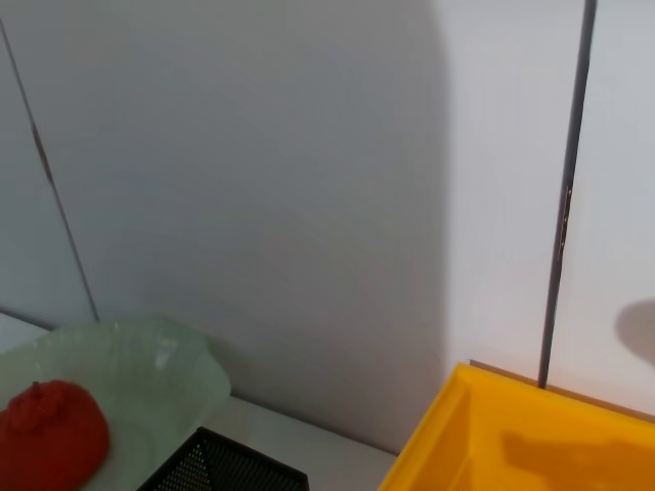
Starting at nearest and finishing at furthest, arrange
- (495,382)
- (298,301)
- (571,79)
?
(571,79) < (495,382) < (298,301)

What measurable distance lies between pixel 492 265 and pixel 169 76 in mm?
237

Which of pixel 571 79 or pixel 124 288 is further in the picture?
pixel 124 288

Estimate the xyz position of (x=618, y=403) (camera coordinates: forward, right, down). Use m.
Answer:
(0.358, 0.163, 0.090)

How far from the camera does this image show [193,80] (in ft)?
1.300

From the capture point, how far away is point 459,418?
1.201 ft

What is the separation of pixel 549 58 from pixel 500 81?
0.024 metres

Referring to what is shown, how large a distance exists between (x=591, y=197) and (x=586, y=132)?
3.4 centimetres

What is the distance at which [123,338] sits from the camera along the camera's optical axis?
1.694 feet

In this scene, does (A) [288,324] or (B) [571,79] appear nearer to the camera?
(B) [571,79]

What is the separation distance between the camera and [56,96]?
1.514ft

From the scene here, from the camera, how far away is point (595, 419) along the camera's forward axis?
1.130ft

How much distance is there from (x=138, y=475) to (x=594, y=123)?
0.370 m

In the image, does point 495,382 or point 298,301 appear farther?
point 298,301

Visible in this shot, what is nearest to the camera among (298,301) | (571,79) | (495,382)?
(571,79)

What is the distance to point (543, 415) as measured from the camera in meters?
0.360

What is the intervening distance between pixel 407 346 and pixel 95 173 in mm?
274

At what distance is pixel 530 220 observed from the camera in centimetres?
33.1

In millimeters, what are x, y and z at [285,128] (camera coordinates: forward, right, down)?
(381, -30, -73)

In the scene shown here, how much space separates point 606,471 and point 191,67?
0.345 meters

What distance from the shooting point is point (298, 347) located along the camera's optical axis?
18.70 inches

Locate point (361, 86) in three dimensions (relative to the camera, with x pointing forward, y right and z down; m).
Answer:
(0.343, 0.015, -0.089)

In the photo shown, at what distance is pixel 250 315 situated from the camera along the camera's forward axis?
48.4cm
